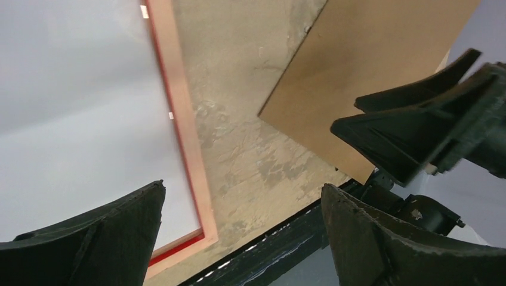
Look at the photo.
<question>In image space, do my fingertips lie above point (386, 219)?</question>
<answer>Yes.</answer>
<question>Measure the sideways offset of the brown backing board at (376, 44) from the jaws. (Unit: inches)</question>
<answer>6.8 inches right, roughly.</answer>
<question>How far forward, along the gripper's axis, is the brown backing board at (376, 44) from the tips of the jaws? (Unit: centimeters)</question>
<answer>25.4 centimeters from the fingertips.</answer>
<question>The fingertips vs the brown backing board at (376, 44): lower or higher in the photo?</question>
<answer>In the photo, the fingertips appear lower than the brown backing board at (376, 44).</answer>
